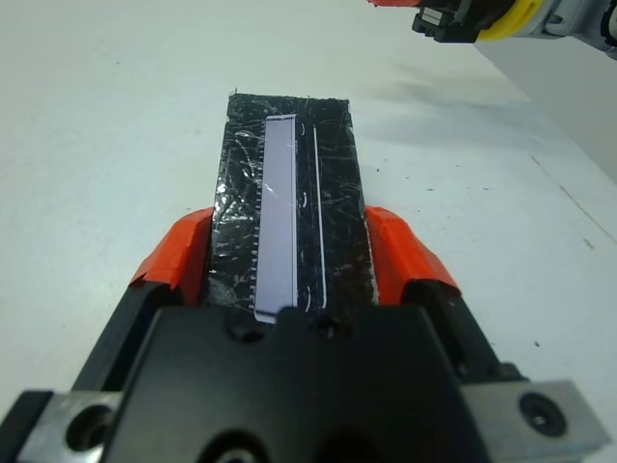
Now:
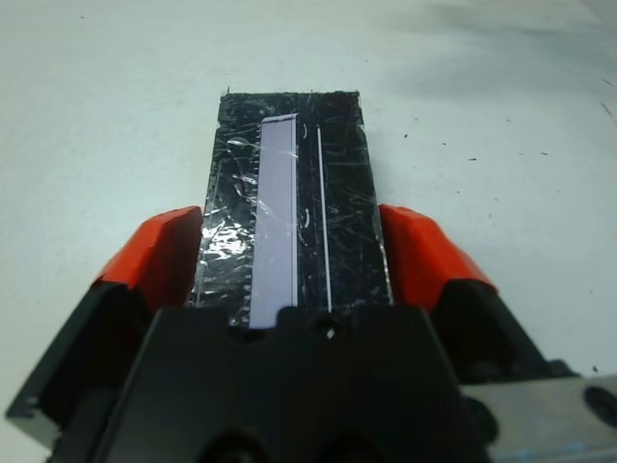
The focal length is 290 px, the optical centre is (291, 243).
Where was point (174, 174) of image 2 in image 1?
[190, 182]
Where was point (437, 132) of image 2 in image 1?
[402, 169]
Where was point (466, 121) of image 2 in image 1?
[424, 163]
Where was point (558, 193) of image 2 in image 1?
[498, 217]
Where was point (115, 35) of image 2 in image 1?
[145, 81]
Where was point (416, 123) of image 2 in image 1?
[386, 162]
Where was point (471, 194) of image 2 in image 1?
[429, 213]
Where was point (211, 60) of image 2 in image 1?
[224, 106]
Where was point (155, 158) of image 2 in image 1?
[174, 170]
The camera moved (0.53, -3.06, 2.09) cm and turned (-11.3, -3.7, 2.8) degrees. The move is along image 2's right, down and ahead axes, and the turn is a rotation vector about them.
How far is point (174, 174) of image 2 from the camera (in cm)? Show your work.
Match in image 1: (190, 182)
Lens distortion: small
With the camera's turn undone = (190, 182) rotated by (11.3, 3.7, -2.8) degrees = (201, 126)
Disparity in y = 126 - 174 = -48 px
Pixels from centre = 126 - 243 = -117 px
Depth = (focal length * move down - pixels from centre * move ahead) / disparity = (290 * (-3.06) - (-117) * 2.09) / (-48) = (-887.4 - (-244.53)) / (-48) = -642.87 / (-48) = 13.4 cm
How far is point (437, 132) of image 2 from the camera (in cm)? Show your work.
Match in image 1: (402, 169)
Lens distortion: small
With the camera's turn undone = (402, 169) rotated by (11.3, 3.7, -2.8) degrees = (428, 94)
Disparity in y = 94 - 132 = -38 px
Pixels from centre = 94 - 243 = -149 px
Depth = (focal length * move down - pixels from centre * move ahead) / disparity = (290 * (-3.06) - (-149) * 2.09) / (-38) = (-887.4 - (-311.41)) / (-38) = -575.99 / (-38) = 15.2 cm
